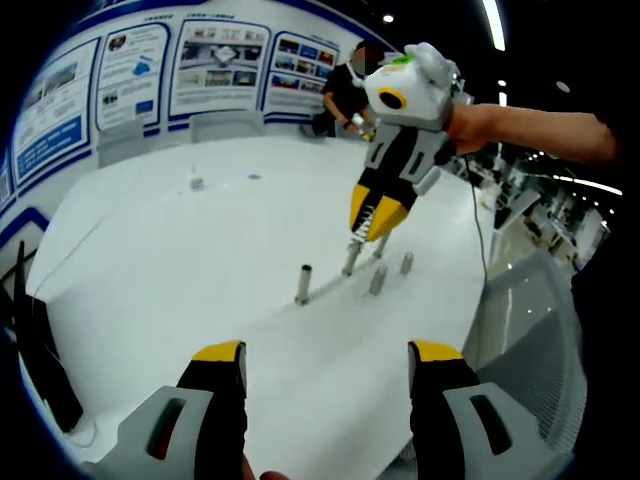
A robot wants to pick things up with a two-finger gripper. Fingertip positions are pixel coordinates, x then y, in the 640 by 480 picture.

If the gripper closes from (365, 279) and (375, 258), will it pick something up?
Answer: No

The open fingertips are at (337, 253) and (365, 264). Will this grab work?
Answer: Yes

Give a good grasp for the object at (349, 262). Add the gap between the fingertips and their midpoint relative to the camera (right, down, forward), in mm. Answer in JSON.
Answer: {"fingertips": [[331, 250], [372, 268]], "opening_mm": 63, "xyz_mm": [39, 19, 295]}

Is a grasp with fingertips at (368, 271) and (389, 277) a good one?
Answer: Yes

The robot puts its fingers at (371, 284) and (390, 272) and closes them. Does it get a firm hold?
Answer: No

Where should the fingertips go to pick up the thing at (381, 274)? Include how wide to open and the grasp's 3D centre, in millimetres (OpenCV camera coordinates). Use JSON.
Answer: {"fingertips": [[368, 274], [388, 283]], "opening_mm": 33, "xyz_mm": [82, 50, 307]}

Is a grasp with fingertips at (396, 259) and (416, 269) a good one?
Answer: Yes

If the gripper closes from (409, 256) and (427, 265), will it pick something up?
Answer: No

